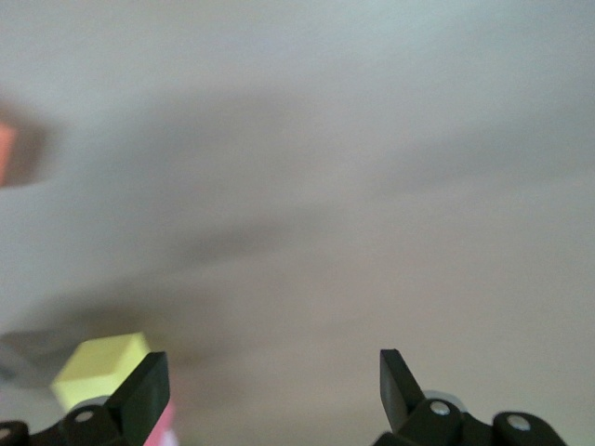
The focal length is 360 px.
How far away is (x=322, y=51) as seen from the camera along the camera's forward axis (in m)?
0.290

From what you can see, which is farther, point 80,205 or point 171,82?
point 80,205

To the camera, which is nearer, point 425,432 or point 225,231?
point 425,432

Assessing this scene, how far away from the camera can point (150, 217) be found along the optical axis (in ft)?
1.131

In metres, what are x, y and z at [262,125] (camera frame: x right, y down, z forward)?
(-0.032, -0.086, 0.313)

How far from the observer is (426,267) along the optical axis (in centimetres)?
37.9

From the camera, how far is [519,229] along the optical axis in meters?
0.365

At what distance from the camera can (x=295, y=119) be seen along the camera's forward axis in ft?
1.023

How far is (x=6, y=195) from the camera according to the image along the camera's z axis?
33.0cm

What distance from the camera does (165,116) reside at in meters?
0.307

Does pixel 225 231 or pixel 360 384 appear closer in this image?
pixel 225 231

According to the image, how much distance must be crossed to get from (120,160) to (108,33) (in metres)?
0.102

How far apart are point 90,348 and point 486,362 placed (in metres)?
0.464

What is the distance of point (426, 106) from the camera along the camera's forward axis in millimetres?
311

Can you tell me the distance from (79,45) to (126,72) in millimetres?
39

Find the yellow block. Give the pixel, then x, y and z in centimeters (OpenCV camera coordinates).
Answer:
[98,368], at (-20.5, 14.6, 36.2)

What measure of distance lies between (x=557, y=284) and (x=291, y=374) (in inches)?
12.60

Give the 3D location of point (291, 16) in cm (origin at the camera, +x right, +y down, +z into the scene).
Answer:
(-0.7, -16.3, 27.9)
